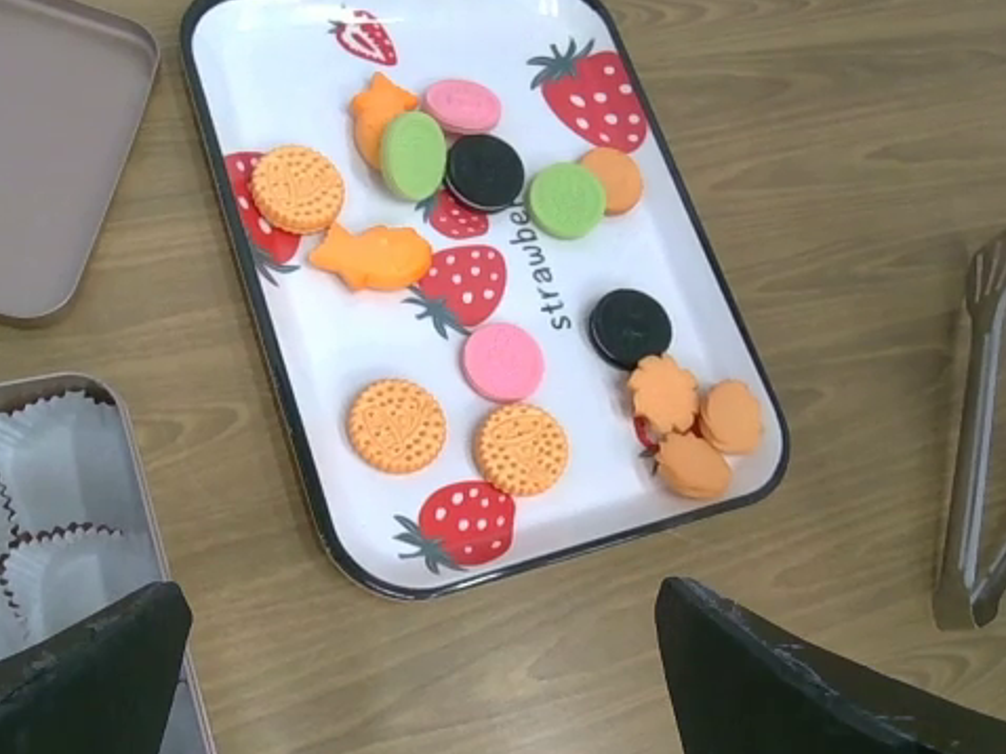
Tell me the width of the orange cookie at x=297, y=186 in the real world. about 5 centimeters
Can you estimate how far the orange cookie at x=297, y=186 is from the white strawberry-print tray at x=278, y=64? about 9 centimeters
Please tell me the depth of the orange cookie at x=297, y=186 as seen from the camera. about 42 centimeters
